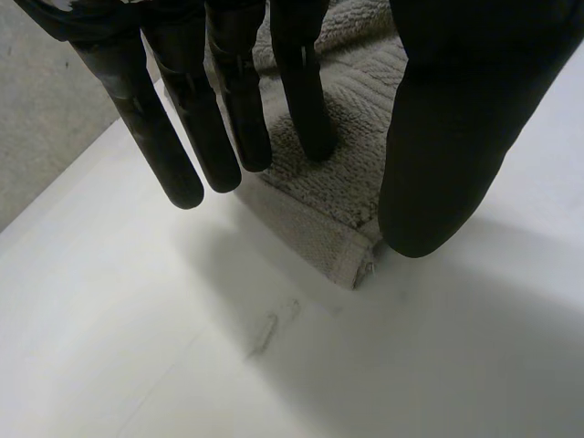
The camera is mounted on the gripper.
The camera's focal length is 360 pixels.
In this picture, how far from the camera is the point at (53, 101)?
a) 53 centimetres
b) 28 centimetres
a) 53 centimetres
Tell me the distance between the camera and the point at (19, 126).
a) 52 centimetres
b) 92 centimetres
a) 52 centimetres
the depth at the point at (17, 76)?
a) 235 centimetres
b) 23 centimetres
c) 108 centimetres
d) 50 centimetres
d) 50 centimetres
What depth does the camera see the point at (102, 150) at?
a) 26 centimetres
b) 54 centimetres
b) 54 centimetres
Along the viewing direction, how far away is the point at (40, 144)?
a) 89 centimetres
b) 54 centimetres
b) 54 centimetres
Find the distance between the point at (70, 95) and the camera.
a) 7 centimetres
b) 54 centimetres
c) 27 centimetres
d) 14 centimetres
b) 54 centimetres
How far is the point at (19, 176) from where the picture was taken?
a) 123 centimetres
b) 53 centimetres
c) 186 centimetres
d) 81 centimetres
b) 53 centimetres
